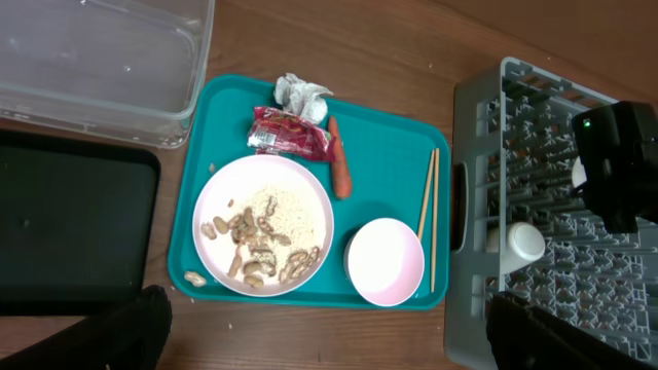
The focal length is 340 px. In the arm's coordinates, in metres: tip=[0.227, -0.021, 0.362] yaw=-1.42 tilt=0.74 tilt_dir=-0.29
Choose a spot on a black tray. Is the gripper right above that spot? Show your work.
Black tray: at (78, 185)
Where the gripper would land: (226, 264)
Offset right in the image ≈ -0.174 m
Offset up in the image ≈ 0.090 m
Image right, in the arm's axes = (cos(yaw), sin(yaw)) = (cos(-1.42), sin(-1.42)) = (0.150, -0.989)
Image up, in the arm's axes = (-sin(yaw), cos(yaw)) = (0.989, 0.150)
Move = offset right × image right + offset up × image up = -0.174 × (0.150, -0.989) + 0.090 × (0.989, 0.150) = (0.063, 0.186) m
Target = tip + move = (0.227, -0.021) + (0.063, 0.186) = (0.290, 0.165) m
Distance to move = √(0.063² + 0.186²) = 0.196 m
Lined up (within 0.02 m)? 0.196 ≥ 0.02, so no
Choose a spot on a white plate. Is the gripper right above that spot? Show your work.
White plate: at (257, 171)
Where the gripper would land: (226, 264)
Offset right in the image ≈ 0.032 m
Offset up in the image ≈ 0.124 m
Image right, in the arm's axes = (cos(yaw), sin(yaw)) = (cos(-1.42), sin(-1.42)) = (0.150, -0.989)
Image up, in the arm's axes = (-sin(yaw), cos(yaw)) = (0.989, 0.150)
Move = offset right × image right + offset up × image up = 0.032 × (0.150, -0.989) + 0.124 × (0.989, 0.150) = (0.127, -0.013) m
Target = tip + move = (0.227, -0.021) + (0.127, -0.013) = (0.354, -0.034) m
Distance to move = √(0.127² + (-0.013)²) = 0.128 m
Lined up (within 0.02 m)? 0.128 ≥ 0.02, so no
